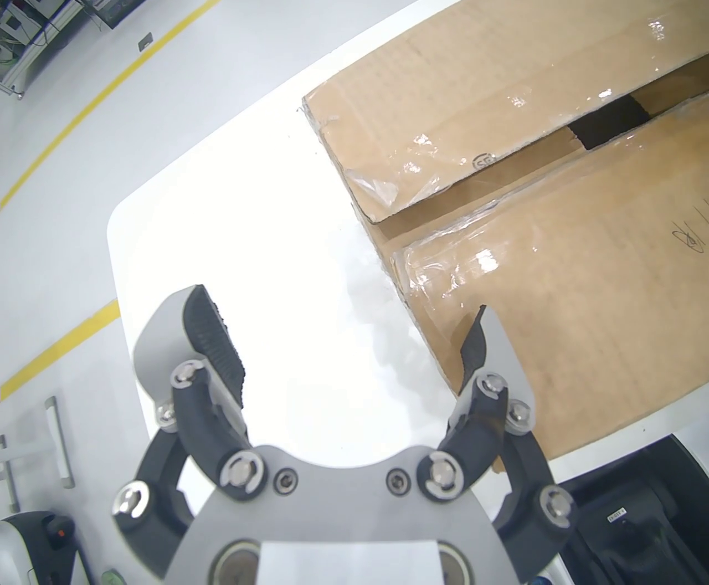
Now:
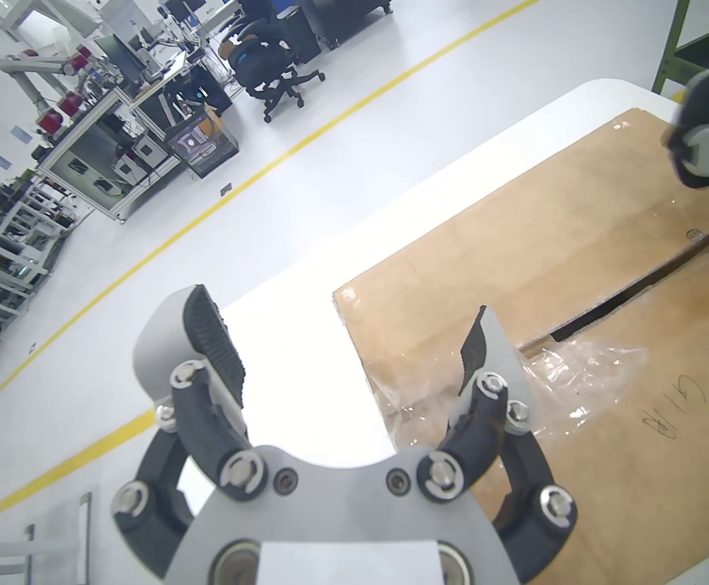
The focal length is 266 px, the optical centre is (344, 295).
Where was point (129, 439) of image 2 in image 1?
[83, 342]
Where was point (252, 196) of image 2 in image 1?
[181, 50]
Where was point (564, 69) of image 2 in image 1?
out of view
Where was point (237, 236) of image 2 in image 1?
[166, 104]
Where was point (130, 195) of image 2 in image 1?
[24, 58]
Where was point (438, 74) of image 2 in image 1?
out of view
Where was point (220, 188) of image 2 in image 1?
[138, 40]
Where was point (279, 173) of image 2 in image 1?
[215, 17]
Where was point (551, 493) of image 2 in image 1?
on the gripper
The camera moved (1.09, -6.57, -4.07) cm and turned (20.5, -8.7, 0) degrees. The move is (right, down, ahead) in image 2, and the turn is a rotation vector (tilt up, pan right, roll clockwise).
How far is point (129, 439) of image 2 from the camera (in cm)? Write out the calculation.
Same point in image 1: (83, 342)
Lens distortion: too large to triangulate
Depth ≈ 136.1 cm
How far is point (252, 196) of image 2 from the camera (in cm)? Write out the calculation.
Same point in image 1: (181, 50)
Lens distortion: too large to triangulate
Depth ≈ 195.2 cm
